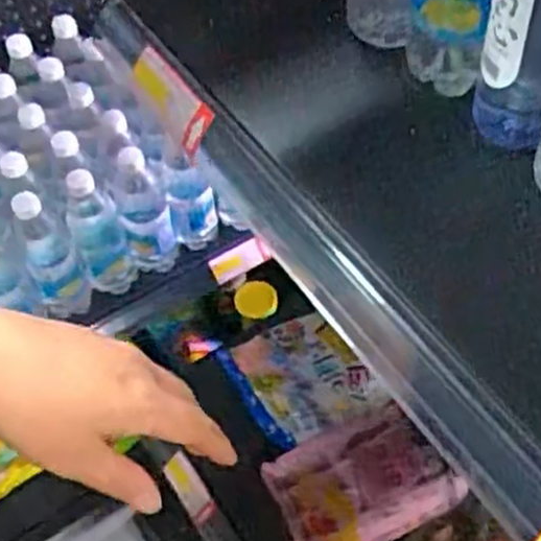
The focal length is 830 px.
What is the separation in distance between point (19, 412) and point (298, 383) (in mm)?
684

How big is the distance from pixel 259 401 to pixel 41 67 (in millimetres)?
590

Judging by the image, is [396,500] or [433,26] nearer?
[433,26]

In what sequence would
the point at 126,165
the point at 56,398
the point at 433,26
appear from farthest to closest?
the point at 126,165 > the point at 433,26 > the point at 56,398

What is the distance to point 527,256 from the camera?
1.946 ft

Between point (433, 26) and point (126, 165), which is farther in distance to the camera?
point (126, 165)

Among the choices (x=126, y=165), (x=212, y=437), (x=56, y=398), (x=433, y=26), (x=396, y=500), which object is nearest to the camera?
(x=56, y=398)

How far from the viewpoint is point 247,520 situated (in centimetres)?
102.1

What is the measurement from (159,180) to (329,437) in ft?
1.356

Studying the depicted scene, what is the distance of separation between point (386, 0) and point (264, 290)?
917mm

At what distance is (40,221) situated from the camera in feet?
3.659

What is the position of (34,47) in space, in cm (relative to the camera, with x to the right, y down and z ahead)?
(-35.5, -33.9, 127.6)

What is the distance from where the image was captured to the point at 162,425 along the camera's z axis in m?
0.451

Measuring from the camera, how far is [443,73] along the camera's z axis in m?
0.570

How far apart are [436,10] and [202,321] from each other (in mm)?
1025

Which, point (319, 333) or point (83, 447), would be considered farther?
point (319, 333)

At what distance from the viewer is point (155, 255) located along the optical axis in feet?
3.921

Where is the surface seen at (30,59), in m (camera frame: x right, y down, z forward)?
(-0.350, -0.311, 1.236)

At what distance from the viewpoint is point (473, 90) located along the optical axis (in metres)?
0.559

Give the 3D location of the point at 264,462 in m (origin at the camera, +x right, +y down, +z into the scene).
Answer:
(-0.005, 0.231, 1.011)

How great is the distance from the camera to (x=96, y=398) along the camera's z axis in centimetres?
41.3

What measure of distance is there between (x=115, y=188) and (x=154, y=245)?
10.4 centimetres

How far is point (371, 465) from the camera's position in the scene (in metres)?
0.986
